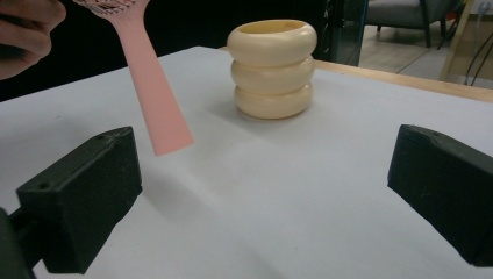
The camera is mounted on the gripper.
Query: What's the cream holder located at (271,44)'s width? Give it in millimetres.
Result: 96 mm
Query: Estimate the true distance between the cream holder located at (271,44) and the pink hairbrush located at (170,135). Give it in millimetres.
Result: Just about 141 mm.
